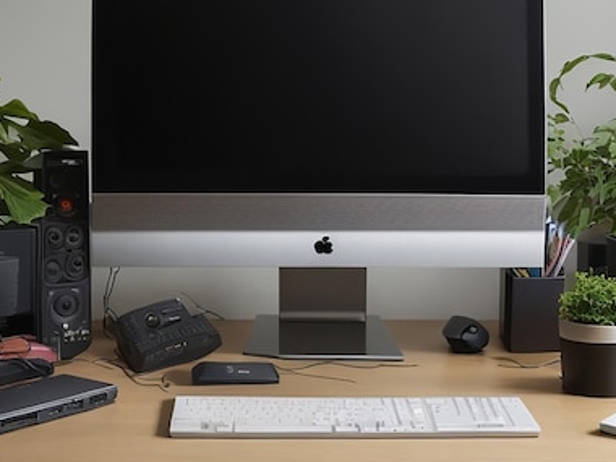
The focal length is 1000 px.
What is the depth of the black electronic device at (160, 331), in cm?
157.5
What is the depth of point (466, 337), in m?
1.643
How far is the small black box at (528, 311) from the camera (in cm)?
165.1
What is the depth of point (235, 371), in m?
1.451
